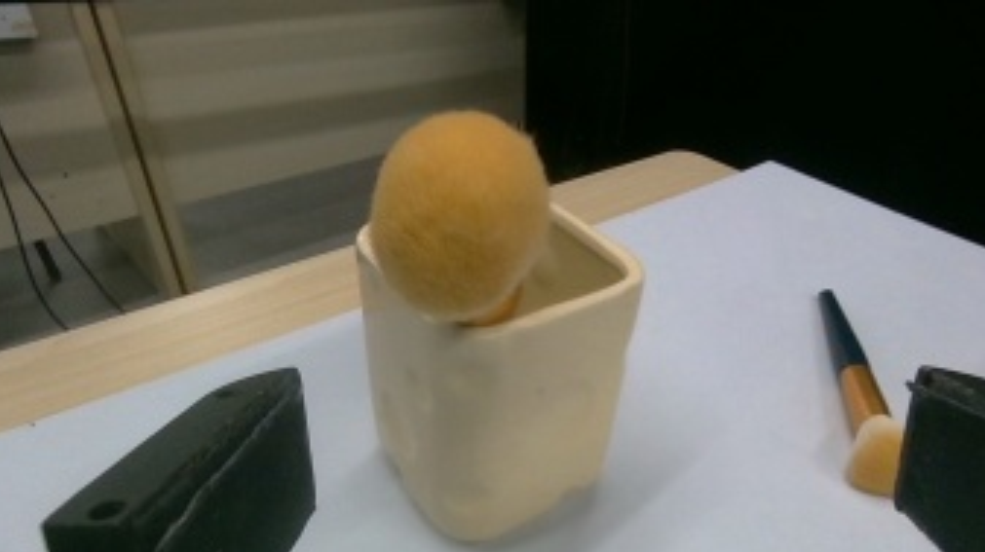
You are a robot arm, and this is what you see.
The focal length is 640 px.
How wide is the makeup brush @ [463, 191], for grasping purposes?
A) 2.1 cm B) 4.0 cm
B
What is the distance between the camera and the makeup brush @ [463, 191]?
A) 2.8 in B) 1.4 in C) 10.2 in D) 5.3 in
D
